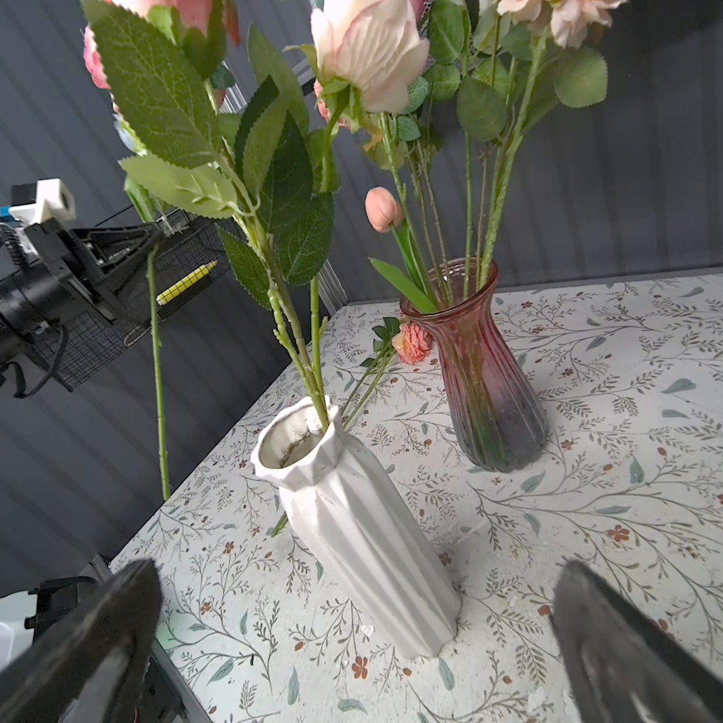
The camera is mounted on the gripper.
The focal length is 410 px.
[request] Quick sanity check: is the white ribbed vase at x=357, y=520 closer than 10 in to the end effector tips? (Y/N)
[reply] Y.
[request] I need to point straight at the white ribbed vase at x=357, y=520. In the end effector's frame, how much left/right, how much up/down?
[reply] 0.1 in right, 5.3 in down.
